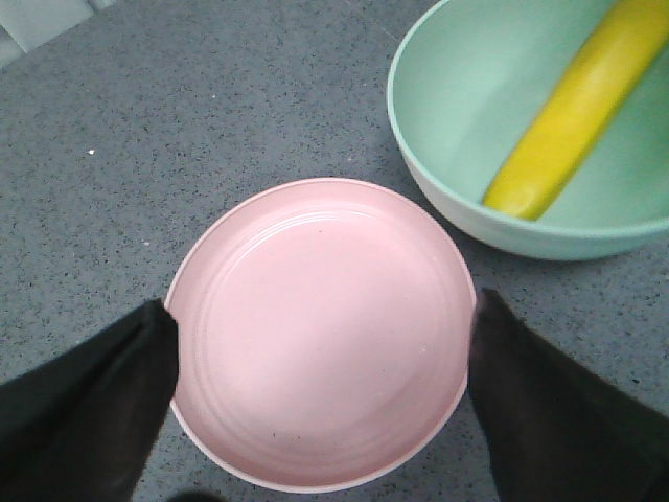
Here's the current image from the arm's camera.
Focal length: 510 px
(1) Would you say pixel <522, 170> is behind pixel <273, 141>, depth-wise, from the camera's view?
Solution: No.
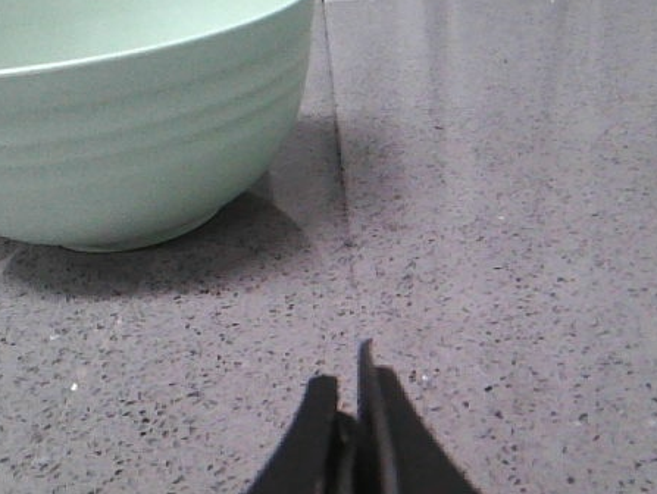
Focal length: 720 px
(2) Would you say pixel <463, 452> is behind pixel <146, 388>, depth-wise, from the camera's view?
Solution: No.
